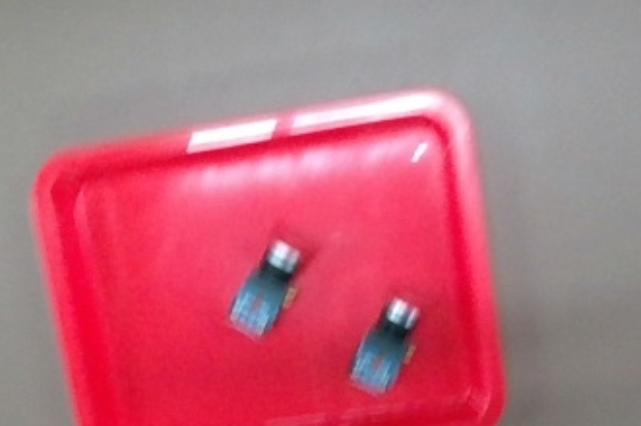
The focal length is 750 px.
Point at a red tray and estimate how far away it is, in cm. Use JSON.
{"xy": [150, 386], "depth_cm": 60.9}
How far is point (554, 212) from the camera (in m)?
0.574
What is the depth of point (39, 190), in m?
0.565
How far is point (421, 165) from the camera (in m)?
0.572
